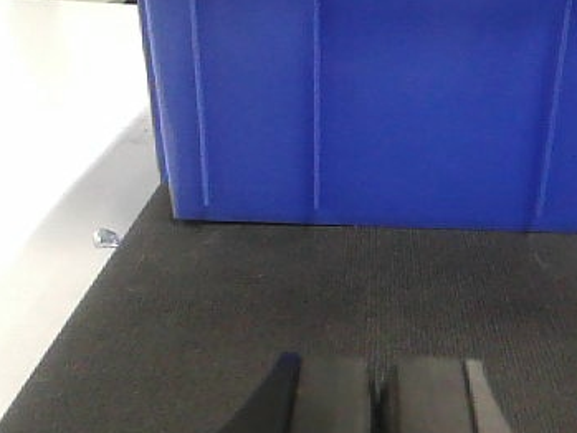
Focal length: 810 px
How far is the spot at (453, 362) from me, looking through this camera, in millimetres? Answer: 109
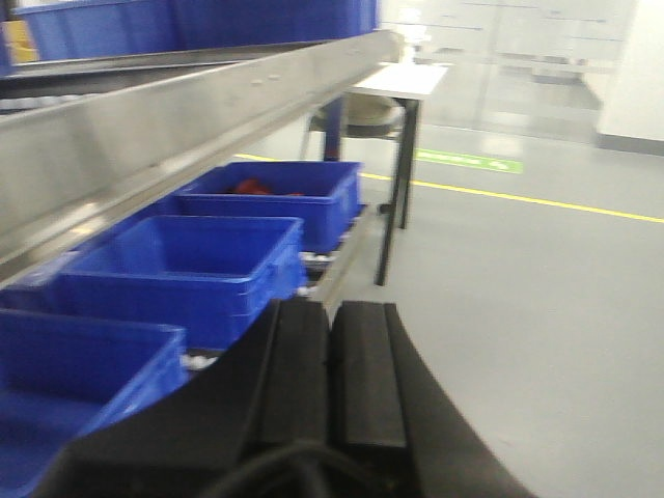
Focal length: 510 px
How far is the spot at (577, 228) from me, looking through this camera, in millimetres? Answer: 2569
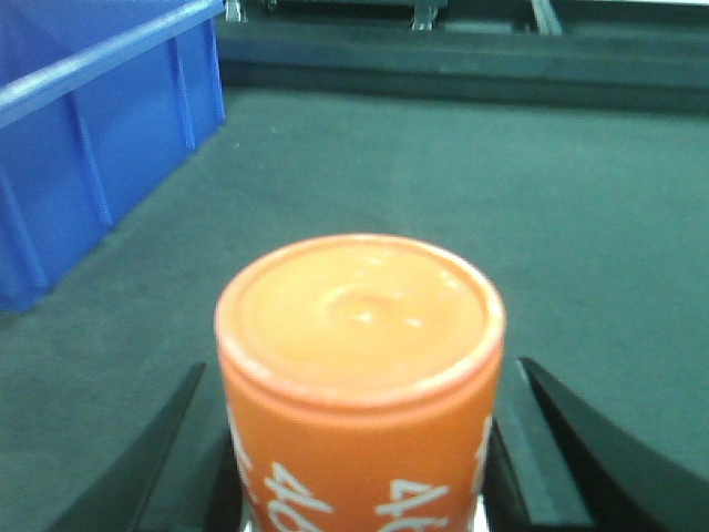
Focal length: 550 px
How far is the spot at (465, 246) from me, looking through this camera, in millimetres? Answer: 549
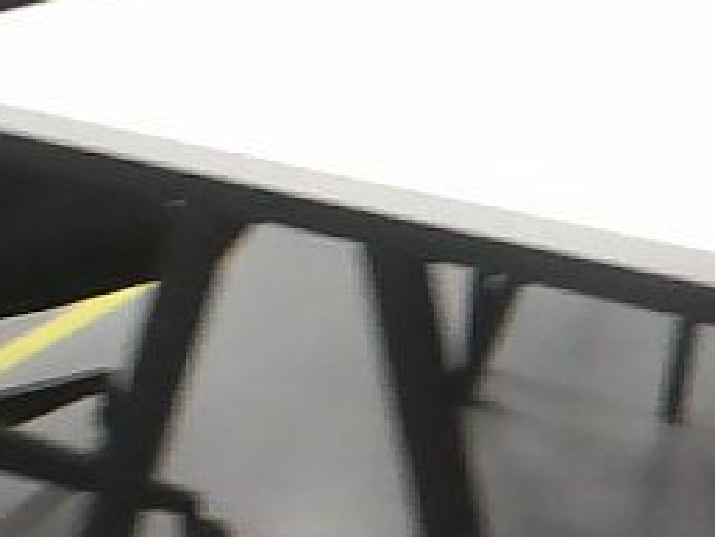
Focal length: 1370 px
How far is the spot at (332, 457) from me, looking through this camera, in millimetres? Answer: 2071
